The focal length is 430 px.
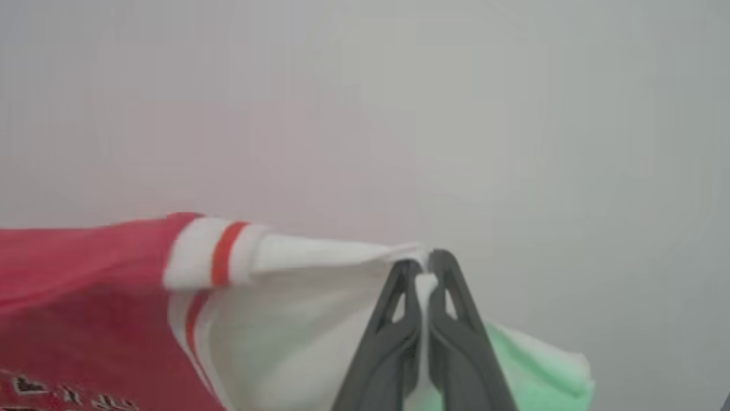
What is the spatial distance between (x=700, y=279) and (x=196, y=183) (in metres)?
0.332

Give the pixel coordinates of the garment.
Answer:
(35,295)

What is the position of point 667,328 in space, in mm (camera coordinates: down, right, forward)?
(82, 201, 266)

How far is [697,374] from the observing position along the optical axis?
28.0 cm

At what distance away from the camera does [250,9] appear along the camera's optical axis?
261mm

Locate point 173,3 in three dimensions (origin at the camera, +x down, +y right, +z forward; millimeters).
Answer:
(-121, -115, 264)

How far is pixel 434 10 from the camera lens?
25.0 cm

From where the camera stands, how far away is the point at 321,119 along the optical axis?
272 mm

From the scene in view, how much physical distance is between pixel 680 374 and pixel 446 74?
0.263m

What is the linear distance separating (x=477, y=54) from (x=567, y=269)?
0.145m

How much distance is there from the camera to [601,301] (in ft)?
0.862

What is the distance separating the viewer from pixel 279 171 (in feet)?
0.926

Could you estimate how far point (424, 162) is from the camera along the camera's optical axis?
0.873 feet

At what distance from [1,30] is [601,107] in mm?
374

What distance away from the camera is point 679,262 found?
25.2 cm
